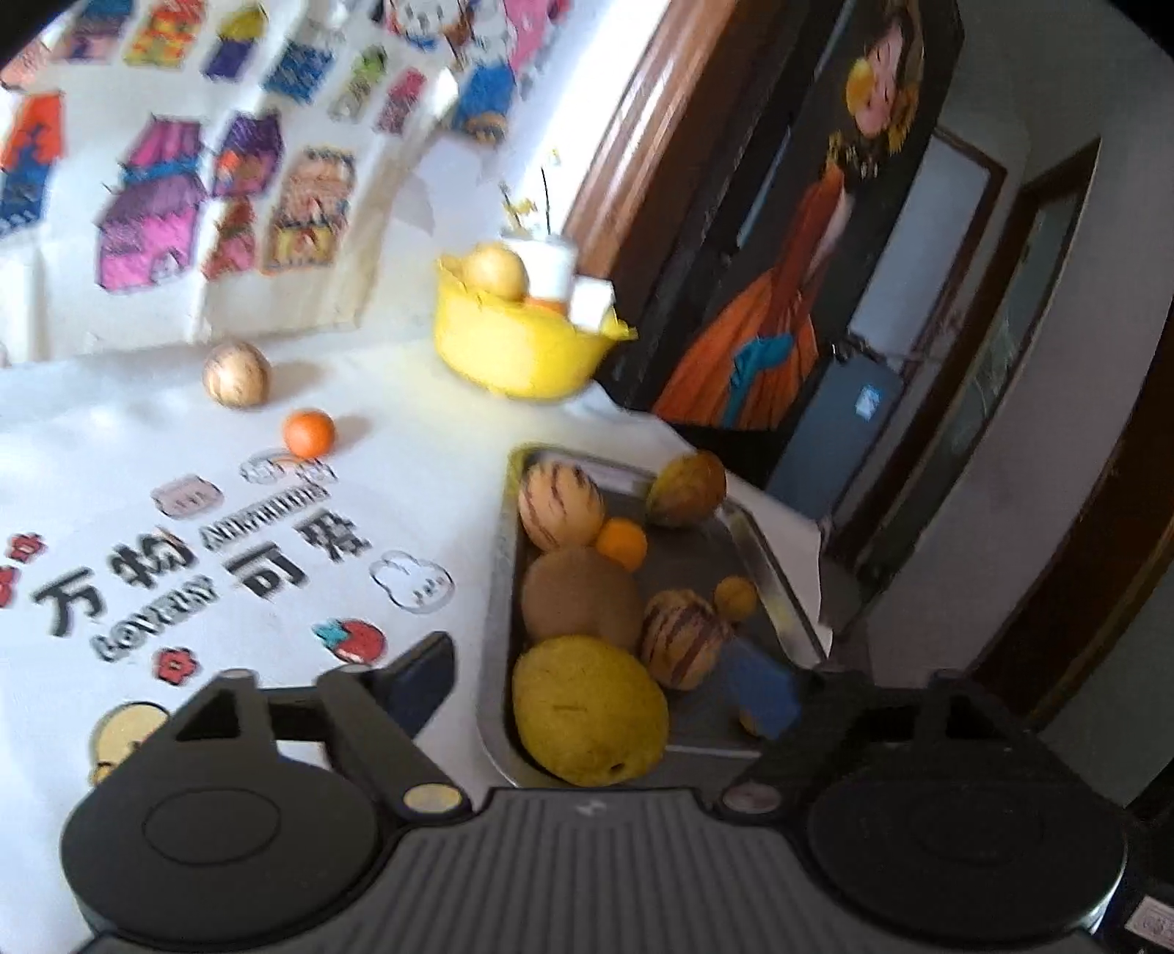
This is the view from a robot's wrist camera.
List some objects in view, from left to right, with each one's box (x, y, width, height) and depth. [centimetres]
small orange fruit: [282, 409, 54, 50]; 29.6 cm
yellow basket: [434, 261, 203, 139]; 46.9 cm
metal tray: [478, 445, 347, 351]; 23.5 cm
white cup: [502, 236, 76, 79]; 46.7 cm
large yellow-green fruit: [512, 636, 157, 151]; 17.5 cm
brown round fruit: [518, 461, 87, 91]; 30.7 cm
brown round fruit: [520, 547, 123, 105]; 24.0 cm
small orange fruit: [595, 518, 53, 54]; 32.5 cm
striped pepino melon: [640, 589, 94, 102]; 24.1 cm
brown round fruit: [714, 575, 44, 49]; 32.5 cm

